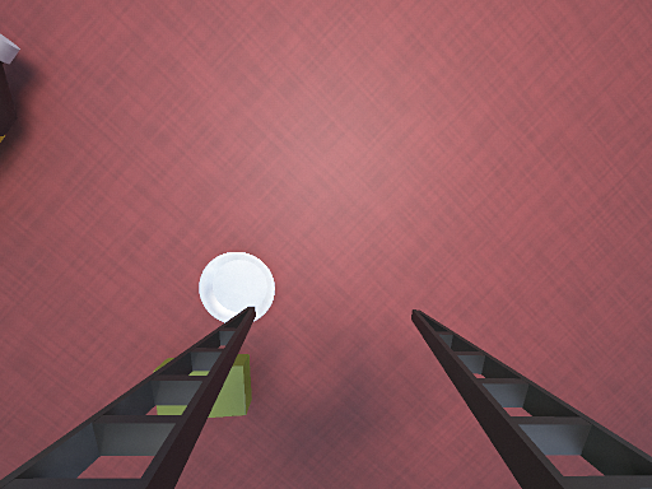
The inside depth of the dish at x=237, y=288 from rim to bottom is 8 mm.
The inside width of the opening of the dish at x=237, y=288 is 61 mm.
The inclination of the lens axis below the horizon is 84 deg.
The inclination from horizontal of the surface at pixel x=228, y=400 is 0 deg.
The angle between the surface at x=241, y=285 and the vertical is 90 deg.
